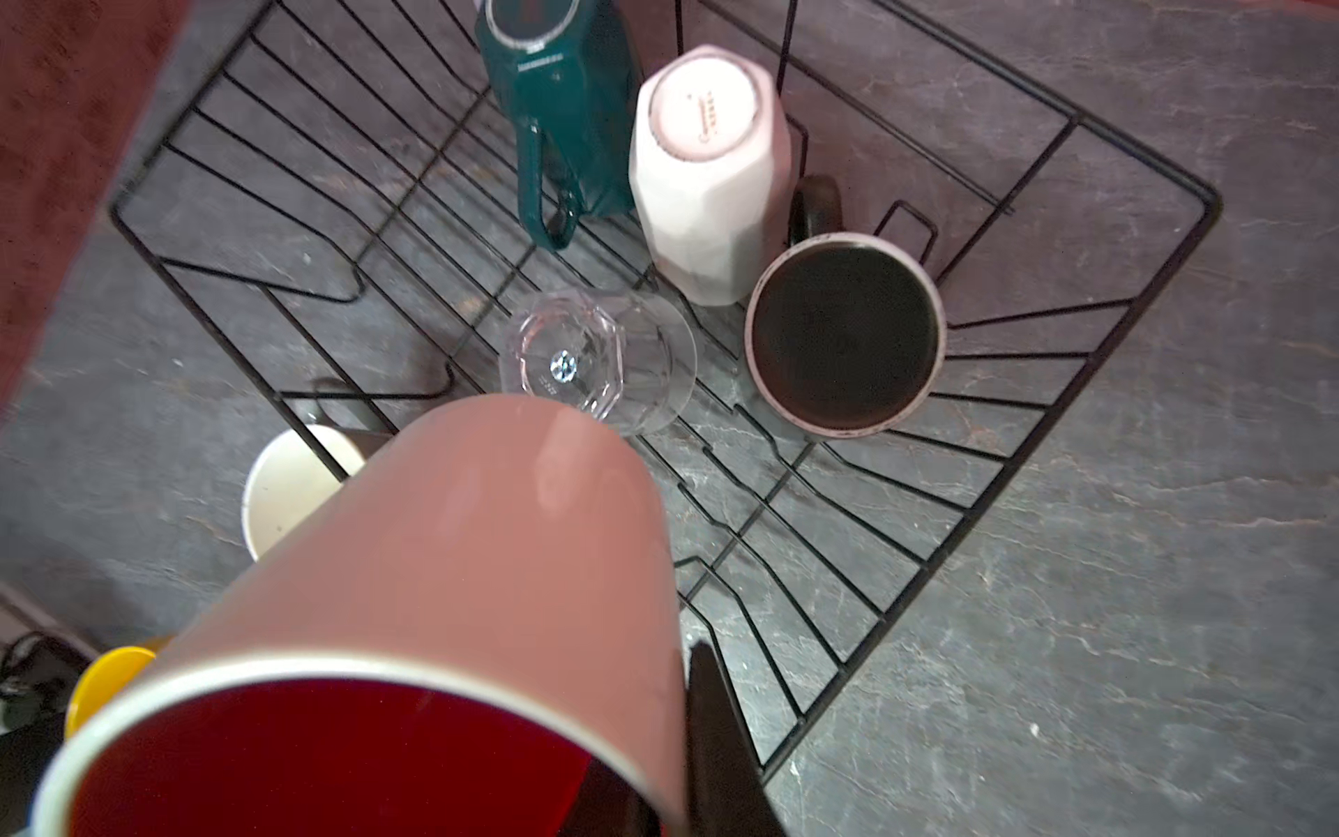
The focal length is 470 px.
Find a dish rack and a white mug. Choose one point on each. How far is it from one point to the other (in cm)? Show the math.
Dish rack: pixel (314, 207), depth ~ 39.4 cm
White mug: pixel (708, 172), depth ~ 19.2 cm
Difference in the image plane ~ 31.8 cm
Depth difference = 39.4 - 19.2 = 20.2 cm
Distance = sqrt(difference in the image plane**2 + depth difference**2) = sqrt(31.8**2 + 20.2**2) = 37.7 cm
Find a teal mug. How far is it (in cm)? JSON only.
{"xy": [560, 59], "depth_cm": 21.4}
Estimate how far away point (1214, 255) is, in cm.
28.0
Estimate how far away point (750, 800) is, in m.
0.057
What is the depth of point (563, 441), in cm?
10.1
